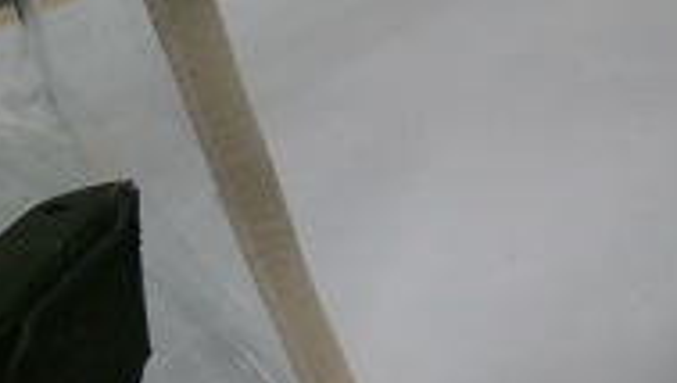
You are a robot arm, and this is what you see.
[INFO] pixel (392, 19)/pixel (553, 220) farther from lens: pixel (392, 19)
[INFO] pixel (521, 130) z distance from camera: 262 mm
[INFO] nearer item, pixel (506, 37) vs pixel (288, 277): pixel (288, 277)
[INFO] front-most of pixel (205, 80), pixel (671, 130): pixel (205, 80)
